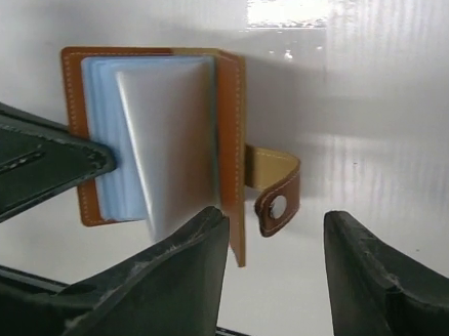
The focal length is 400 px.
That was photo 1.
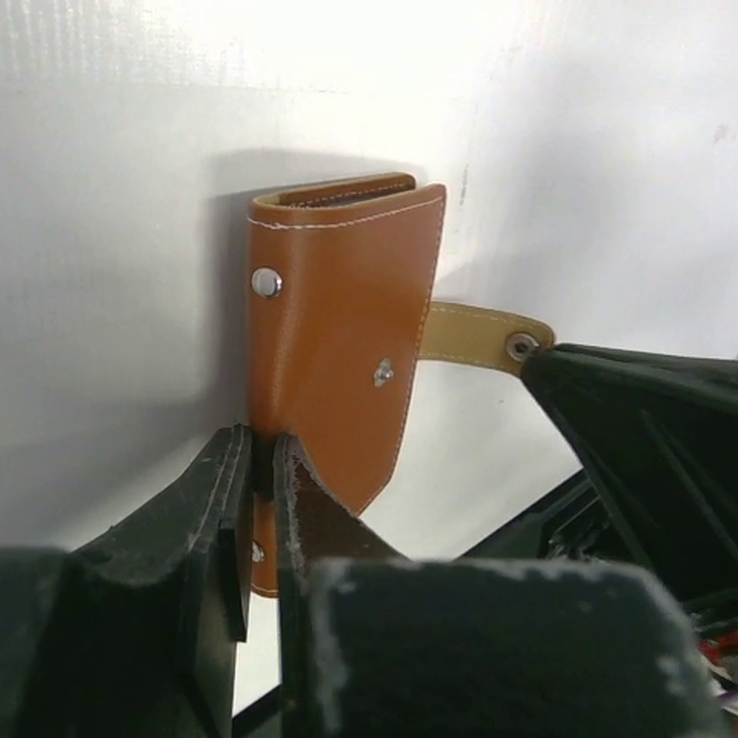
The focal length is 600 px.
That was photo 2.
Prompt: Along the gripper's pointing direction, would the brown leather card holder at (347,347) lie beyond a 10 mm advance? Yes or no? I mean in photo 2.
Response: yes

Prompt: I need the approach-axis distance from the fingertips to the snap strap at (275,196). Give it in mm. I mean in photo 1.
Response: approx. 36 mm

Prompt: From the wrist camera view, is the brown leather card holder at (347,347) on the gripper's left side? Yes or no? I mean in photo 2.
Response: no

